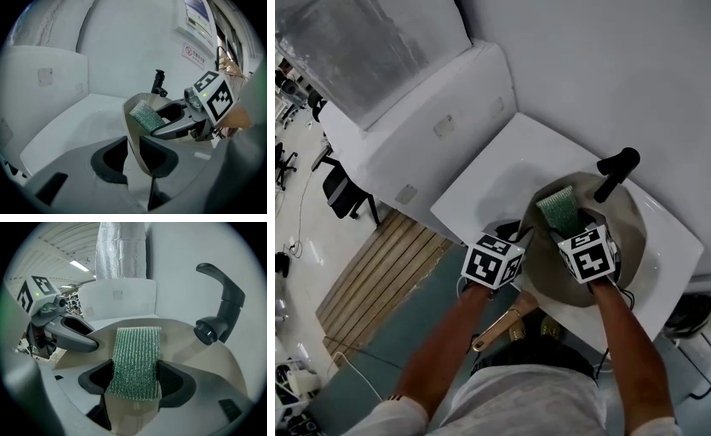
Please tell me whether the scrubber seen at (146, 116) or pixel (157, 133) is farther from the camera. the scrubber seen at (146, 116)
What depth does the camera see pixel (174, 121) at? 11.6 cm
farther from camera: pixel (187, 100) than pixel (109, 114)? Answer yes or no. no
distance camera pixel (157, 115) 17.8 cm
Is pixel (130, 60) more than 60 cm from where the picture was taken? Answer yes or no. no
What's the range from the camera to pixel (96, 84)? 34.9 cm
